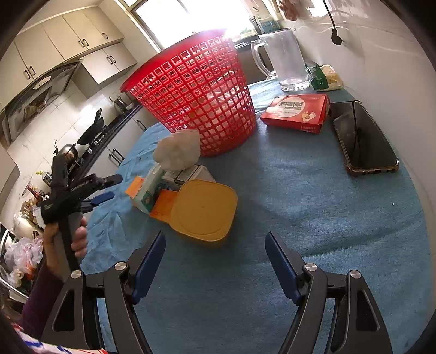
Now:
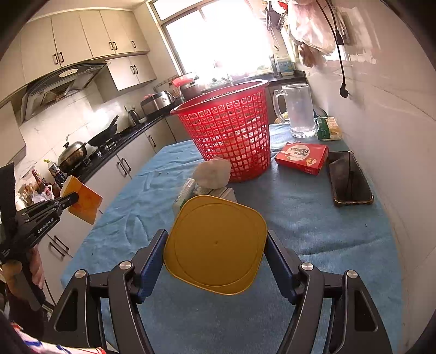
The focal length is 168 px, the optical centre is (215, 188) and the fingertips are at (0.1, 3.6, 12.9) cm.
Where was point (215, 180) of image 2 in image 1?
[180, 158]
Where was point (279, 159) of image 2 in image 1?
[266, 118]
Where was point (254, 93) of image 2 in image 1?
[210, 39]
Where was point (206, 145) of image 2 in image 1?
[170, 116]
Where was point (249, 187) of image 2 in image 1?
[230, 159]
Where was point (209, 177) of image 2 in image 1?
[171, 155]
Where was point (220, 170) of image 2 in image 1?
[185, 144]
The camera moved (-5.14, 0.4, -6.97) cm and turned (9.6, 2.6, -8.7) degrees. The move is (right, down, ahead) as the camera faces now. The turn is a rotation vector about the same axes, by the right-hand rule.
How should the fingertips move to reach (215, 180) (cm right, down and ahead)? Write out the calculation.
Match in image 1: (180, 158)
Lens distortion: small
With the camera's turn undone = (180, 158) rotated by (-9.6, -2.6, 8.7) degrees = (175, 181)
Shift in x = 175 − 215 = -40 px
Pixels from centre = 175 − 215 = -40 px
Depth = (focal length × move right − pixels from centre × move ahead) ÷ shift = (168 × (-5.14) − (-40) × (-6.97)) ÷ (-40) = (-863.52 − 278.8) ÷ (-40) = -1142.32 ÷ (-40) = 28.6 cm
Right of the camera = (x − centre x) × depth ÷ focal length = (215 − 215) × 28.6 ÷ 168 = 0.0 cm
Down from the camera = (y − centre y) × depth ÷ focal length = (180 − 188) × 28.6 ÷ 168 = -1.4 cm
From the fingertips = (right, down, depth) − fingertips = (0.0, -1.4, 28.6) − (0.1, 3.6, 12.9) = (-0.1, -5.0, 15.7) cm
Would the fingertips close on that exact spot? no
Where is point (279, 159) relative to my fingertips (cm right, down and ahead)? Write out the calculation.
Match in image 1: (266, 118)
Lens distortion: small
With the camera's turn undone = (266, 118) rotated by (-9.6, -2.6, 8.7) degrees = (263, 157)
Shift in x = 263 − 279 = -16 px
Pixels from centre = 263 − 215 = 48 px
Depth = (focal length × move right − pixels from centre × move ahead) ÷ shift = (168 × (-5.14) − 48 × (-6.97)) ÷ (-16) = (-863.52 − (-334.56)) ÷ (-16) = -528.96 ÷ (-16) = 33.1 cm
Right of the camera ≈ 13.6 cm
Down from the camera ≈ -6.1 cm
From the fingertips = (right, down, depth) − fingertips = (13.6, -6.1, 33.1) − (0.1, 3.6, 12.9) = (13.5, -9.7, 20.2) cm
Would the fingertips close on that exact spot? no
